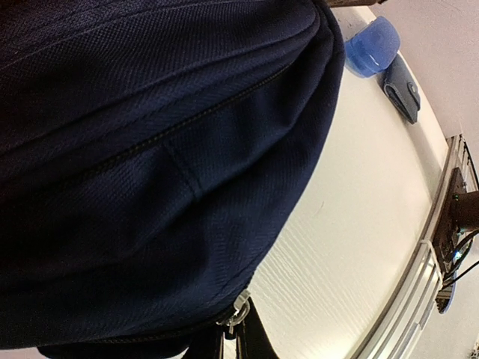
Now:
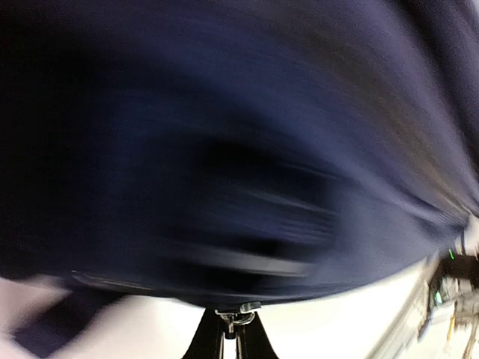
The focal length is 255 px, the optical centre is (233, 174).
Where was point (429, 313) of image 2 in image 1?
[445, 268]
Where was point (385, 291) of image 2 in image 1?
[339, 257]
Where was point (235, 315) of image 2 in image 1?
on the gripper
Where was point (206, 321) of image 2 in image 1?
on the gripper
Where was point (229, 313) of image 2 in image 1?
on the gripper
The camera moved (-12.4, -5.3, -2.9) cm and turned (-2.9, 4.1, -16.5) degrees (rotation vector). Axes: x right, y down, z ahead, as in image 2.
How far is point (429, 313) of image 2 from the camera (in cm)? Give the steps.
Match in image 1: (445, 268)
Lens distortion: too large to triangulate
Depth ≈ 33.6 cm
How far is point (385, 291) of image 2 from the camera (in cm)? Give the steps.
Match in image 1: (339, 257)
Lens distortion: too large to triangulate
Depth ≈ 24.2 cm
